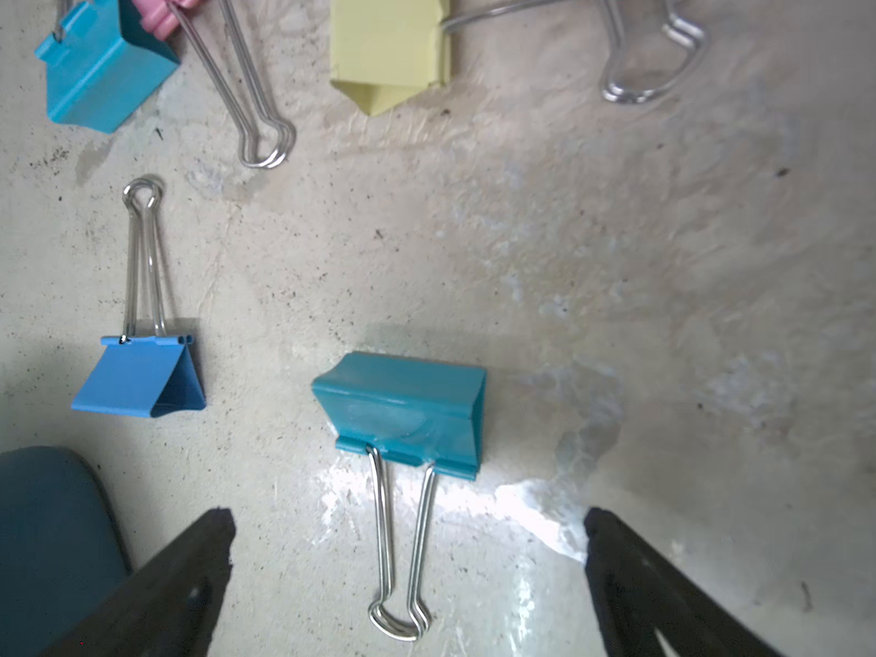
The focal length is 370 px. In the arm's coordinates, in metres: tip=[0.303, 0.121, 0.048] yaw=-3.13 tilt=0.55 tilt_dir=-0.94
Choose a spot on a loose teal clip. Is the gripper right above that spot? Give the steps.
Loose teal clip: pixel (400, 406)
Going straight down, the gripper lands at: (445, 477)
Gap right in the picture ≈ -0.008 m
Gap up in the picture ≈ 0.028 m
Picture right, in the arm's axes = (cos(yaw), sin(yaw)) = (cos(-3.13), sin(-3.13)) = (-1.000, -0.012)
Picture up, in the arm's axes = (-sin(yaw), cos(yaw)) = (0.012, -1.000)
Move = gap right * picture right + gap up * picture up = -0.008 * (-1.000, -0.012) + 0.028 * (0.012, -1.000) = (0.008, -0.028) m
Target = tip + move = (0.303, 0.121) + (0.008, -0.028) = (0.311, 0.093) m
Length of the move = sqrt(0.008^2 + (-0.028)^2) = 0.029 m
Lined up (within 0.02 m)? 0.029 >= 0.02, so no
